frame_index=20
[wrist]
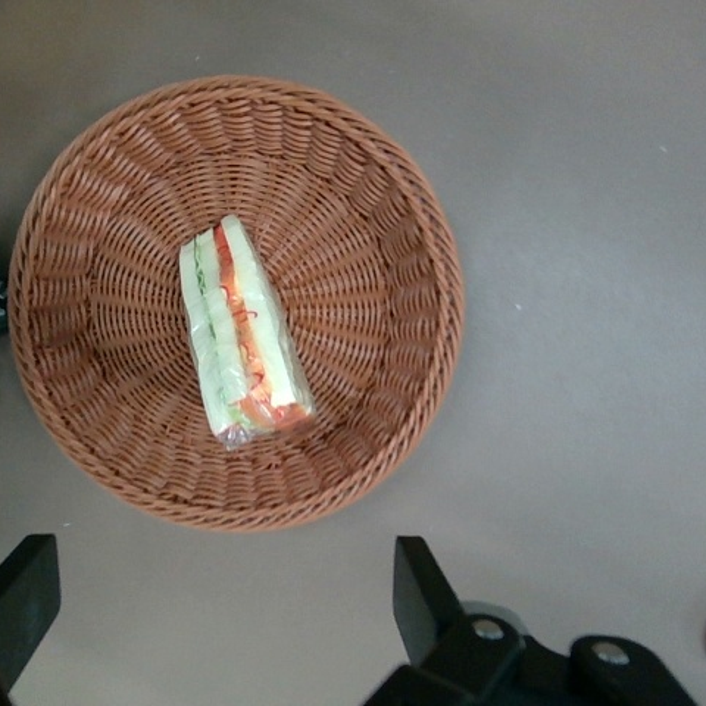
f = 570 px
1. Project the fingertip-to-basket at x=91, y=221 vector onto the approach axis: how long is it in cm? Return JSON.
{"answer_cm": 24.7}
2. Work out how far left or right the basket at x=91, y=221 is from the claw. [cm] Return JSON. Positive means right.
{"right_cm": -11.0}
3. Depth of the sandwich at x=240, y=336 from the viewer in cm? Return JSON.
{"answer_cm": 32.3}
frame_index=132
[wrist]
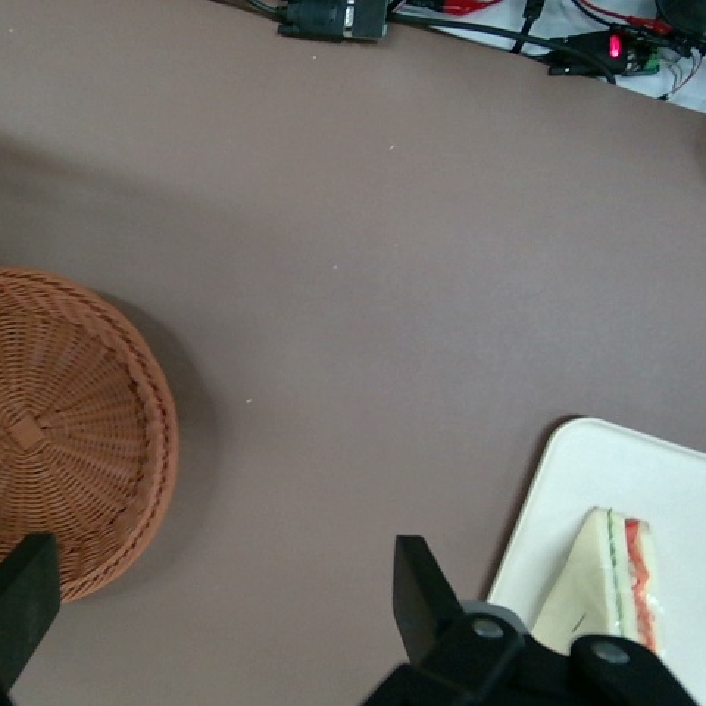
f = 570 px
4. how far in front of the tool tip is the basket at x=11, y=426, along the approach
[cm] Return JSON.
{"answer_cm": 34.8}
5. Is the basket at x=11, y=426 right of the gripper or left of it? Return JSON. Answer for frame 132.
{"answer": "left"}
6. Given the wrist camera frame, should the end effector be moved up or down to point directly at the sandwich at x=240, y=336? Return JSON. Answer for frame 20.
{"answer": "up"}
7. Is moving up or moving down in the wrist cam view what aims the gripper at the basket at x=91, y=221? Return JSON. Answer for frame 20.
{"answer": "up"}
